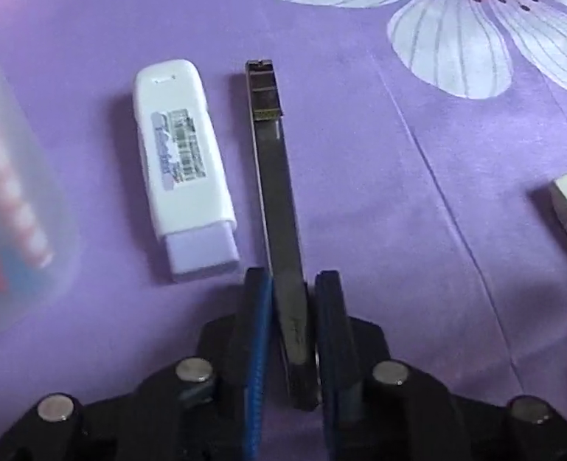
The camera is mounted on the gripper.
Say which is nearer to the lens: the purple desk @ (408, 147) or the white correction tape @ (186, 169). Use a full sentence.
Answer: Comparing the purple desk @ (408, 147) and the white correction tape @ (186, 169), the smaller distance from the camera belongs to the white correction tape.
Say which is nearer to the lens: the purple cloth @ (371, 147) or the surface at (278, 2). Use a full sentence.
Answer: Comparing the purple cloth @ (371, 147) and the surface at (278, 2), the smaller distance from the camera belongs to the purple cloth @ (371, 147).
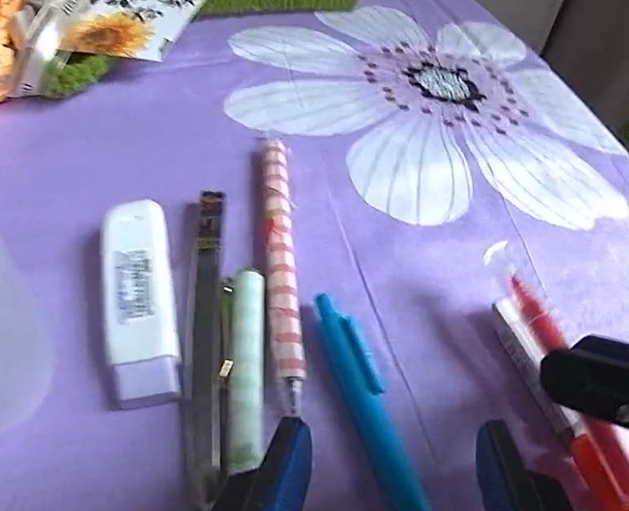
Say which is nearer to the lens: the blue pen @ (398, 476) or the surface at (607, 236). Use a full sentence.
Answer: Comparing the blue pen @ (398, 476) and the surface at (607, 236), the smaller distance from the camera belongs to the blue pen @ (398, 476).
Say which is nearer to the lens: the surface at (605, 49) or the surface at (116, 19). Use a full sentence.
Answer: Comparing the surface at (605, 49) and the surface at (116, 19), the smaller distance from the camera belongs to the surface at (116, 19).
